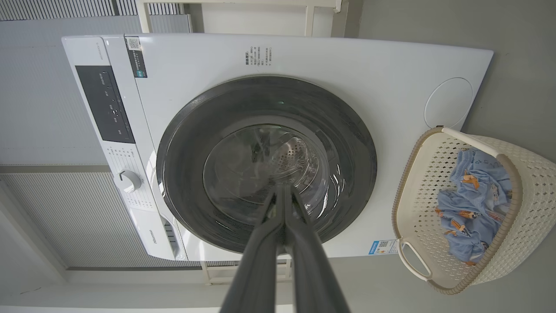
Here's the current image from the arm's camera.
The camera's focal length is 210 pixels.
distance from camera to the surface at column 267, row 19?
Roughly 1.030 metres.

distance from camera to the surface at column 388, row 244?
Roughly 0.635 metres.

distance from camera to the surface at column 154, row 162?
Roughly 0.455 metres.

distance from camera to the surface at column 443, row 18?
Roughly 0.519 metres.

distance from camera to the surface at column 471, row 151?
Roughly 0.394 metres.

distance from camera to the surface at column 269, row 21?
Roughly 1.036 metres.

